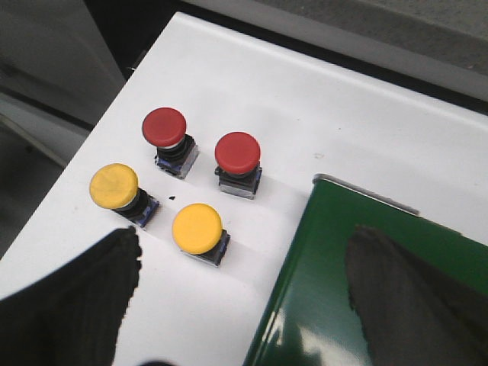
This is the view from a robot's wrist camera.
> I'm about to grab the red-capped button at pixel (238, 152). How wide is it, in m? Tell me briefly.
In reality, the red-capped button at pixel (238, 152) is 0.038 metres wide.
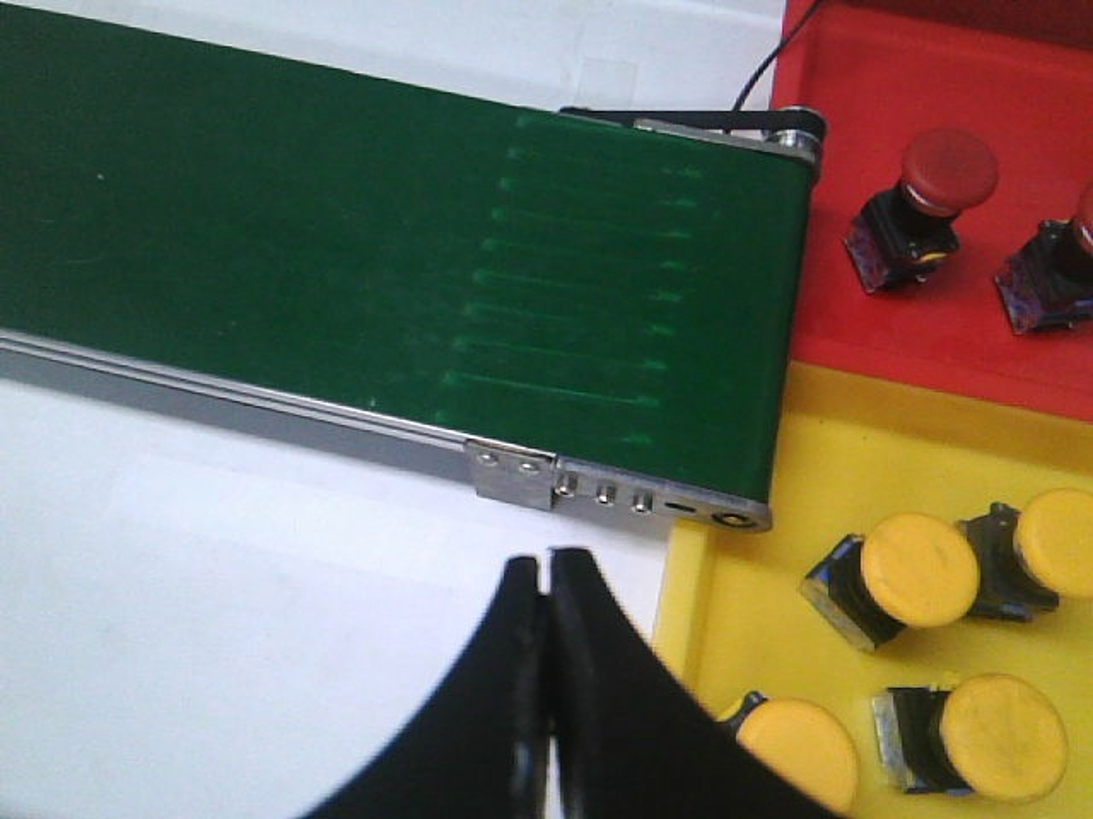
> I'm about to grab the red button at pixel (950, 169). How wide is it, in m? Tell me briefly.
In reality, the red button at pixel (950, 169) is 0.036 metres wide.
